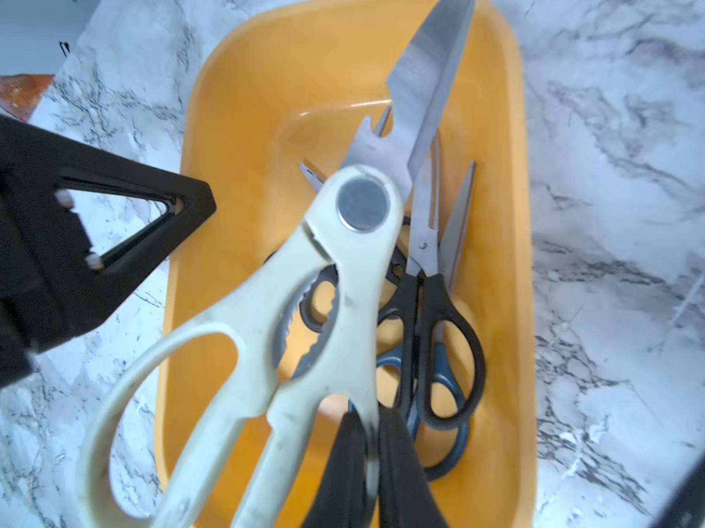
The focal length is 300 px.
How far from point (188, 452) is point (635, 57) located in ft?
0.880

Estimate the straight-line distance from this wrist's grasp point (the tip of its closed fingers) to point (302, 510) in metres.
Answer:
0.093

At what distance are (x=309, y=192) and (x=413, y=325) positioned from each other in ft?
0.345

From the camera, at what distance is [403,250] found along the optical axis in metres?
0.179

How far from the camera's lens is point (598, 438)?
0.146 metres

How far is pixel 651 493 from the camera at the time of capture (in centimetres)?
13.9

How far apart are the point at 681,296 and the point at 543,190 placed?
0.267ft

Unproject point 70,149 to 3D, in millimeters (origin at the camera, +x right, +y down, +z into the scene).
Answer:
(-82, -31, 89)

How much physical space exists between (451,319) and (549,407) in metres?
0.070

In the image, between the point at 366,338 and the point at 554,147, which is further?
the point at 554,147

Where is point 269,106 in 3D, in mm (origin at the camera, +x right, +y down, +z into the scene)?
(-52, -93, 190)

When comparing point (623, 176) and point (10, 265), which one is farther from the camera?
point (623, 176)

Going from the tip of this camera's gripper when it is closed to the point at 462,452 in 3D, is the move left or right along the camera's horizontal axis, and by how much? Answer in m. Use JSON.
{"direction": "right", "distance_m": 0.054}

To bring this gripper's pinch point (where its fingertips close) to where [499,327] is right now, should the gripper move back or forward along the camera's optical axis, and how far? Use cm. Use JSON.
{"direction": "forward", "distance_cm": 2.8}

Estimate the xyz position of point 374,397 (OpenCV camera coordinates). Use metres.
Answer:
(0.006, 0.034, 0.082)

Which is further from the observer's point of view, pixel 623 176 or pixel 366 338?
pixel 623 176

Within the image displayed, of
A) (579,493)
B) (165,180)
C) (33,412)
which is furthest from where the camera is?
(33,412)

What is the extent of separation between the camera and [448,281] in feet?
0.535

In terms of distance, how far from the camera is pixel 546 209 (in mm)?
164

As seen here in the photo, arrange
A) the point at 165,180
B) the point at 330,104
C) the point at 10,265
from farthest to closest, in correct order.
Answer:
the point at 330,104
the point at 165,180
the point at 10,265

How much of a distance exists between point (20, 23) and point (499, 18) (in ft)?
1.476

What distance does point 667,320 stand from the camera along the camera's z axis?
0.144 metres

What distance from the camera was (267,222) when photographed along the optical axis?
0.201 meters

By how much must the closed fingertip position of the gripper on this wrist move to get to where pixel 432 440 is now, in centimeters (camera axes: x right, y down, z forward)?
(4.1, 4.0, 6.7)

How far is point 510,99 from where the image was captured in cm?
10.9

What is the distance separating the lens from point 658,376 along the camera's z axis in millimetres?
143

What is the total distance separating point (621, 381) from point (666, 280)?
0.175 feet
